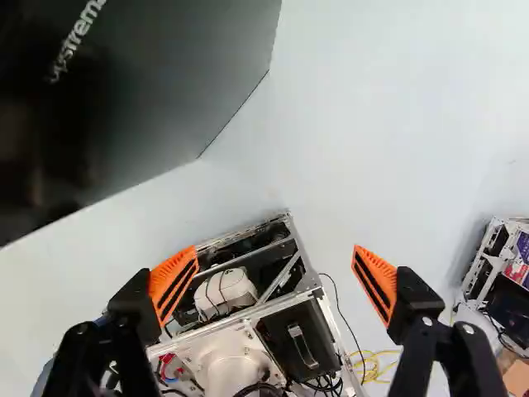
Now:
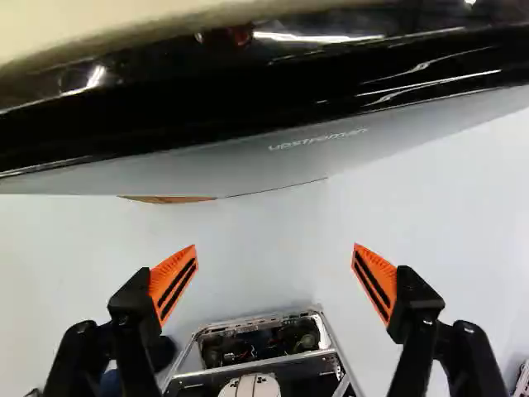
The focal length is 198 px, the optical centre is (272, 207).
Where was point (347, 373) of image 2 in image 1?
[299, 251]
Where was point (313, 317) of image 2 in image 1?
[282, 219]
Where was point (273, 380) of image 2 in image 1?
[238, 270]
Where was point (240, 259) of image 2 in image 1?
[203, 184]
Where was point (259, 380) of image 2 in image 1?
[227, 272]
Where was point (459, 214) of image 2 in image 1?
[422, 84]
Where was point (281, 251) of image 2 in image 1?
[240, 168]
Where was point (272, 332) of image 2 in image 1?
[248, 240]
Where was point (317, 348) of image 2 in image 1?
[287, 243]
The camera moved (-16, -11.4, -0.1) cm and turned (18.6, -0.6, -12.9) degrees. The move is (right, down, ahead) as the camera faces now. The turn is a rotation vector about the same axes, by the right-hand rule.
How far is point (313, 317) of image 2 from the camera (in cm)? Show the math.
In image 1: (282, 219)
Lens distortion: small
Without the rotation = (282, 219) rotated by (-18.6, 0.6, 12.9) degrees = (274, 289)
Disparity in x = 274 - 313 = -39 px
Pixels from centre = 274 - 272 = 2 px
Depth = (focal length * move right - pixels from centre * move ahead) / disparity = (198 * (-16) - 2 * (-0.1)) / (-39) = (-3168 - (-0.2)) / (-39) = -3167.8 / (-39) = 81.2 cm
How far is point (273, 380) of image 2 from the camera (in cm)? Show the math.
In image 1: (238, 270)
Lens distortion: small
Without the rotation = (238, 270) rotated by (-18.6, 0.6, 12.9) degrees = (211, 340)
Disparity in x = 211 - 273 = -62 px
Pixels from centre = 211 - 272 = -61 px
Depth = (focal length * move right - pixels from centre * move ahead) / disparity = (198 * (-16) - (-61) * (-0.1)) / (-62) = (-3168 - 6.1) / (-62) = -3174.1 / (-62) = 51.2 cm
